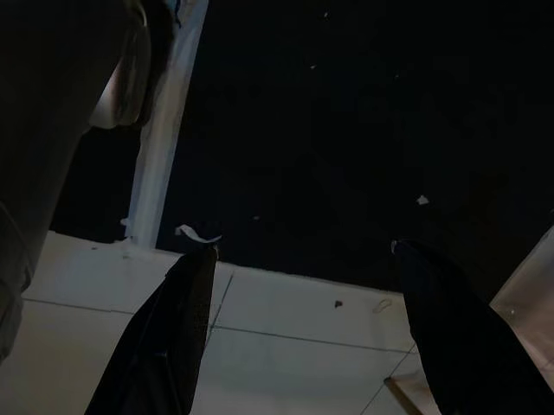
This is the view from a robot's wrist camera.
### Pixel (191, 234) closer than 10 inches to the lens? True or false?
False.

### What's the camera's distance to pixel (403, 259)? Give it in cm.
I'd estimate 10.1 centimetres.

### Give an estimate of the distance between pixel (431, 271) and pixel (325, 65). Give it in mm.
Somewhere around 409 millimetres.

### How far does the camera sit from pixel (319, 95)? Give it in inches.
About 18.4 inches from the camera.

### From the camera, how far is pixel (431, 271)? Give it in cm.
I'd estimate 8.8 centimetres.

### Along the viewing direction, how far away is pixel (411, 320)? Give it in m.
The camera is 0.094 metres from pixel (411, 320).

